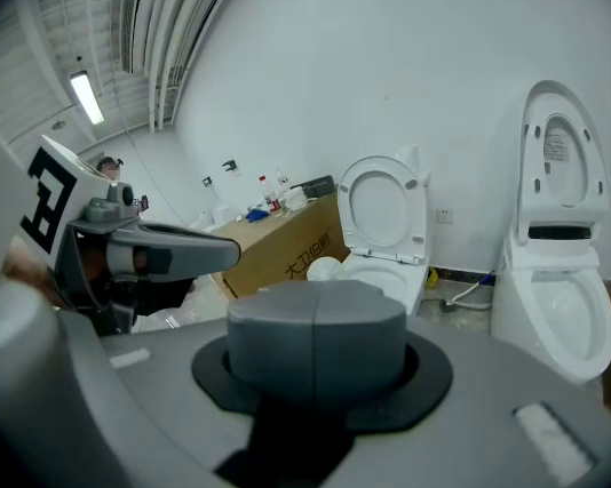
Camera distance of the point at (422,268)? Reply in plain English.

It's about 0.57 meters away.

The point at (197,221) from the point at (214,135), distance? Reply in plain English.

Best guess: 2.16 meters.

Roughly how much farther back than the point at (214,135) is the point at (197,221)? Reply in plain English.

My estimate is 1.64 meters.

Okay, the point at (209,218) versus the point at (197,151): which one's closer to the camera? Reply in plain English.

the point at (197,151)

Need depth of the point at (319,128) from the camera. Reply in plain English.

0.86 meters, roughly.

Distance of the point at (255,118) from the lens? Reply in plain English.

1.14 meters from the camera.

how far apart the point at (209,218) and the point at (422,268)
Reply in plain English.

approx 3.43 meters

